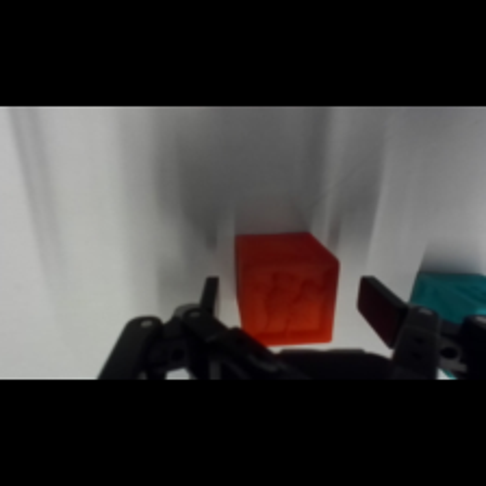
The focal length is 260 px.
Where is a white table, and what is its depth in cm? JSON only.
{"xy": [87, 239], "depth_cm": 18.0}
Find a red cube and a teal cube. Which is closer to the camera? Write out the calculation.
Red cube: at (285, 285), depth ≈ 14.6 cm
Teal cube: at (454, 291), depth ≈ 17.8 cm
Compare the depths: 14.6 < 17.8
Closer: red cube
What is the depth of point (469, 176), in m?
0.18
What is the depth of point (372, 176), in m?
0.18
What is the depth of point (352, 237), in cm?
19.2
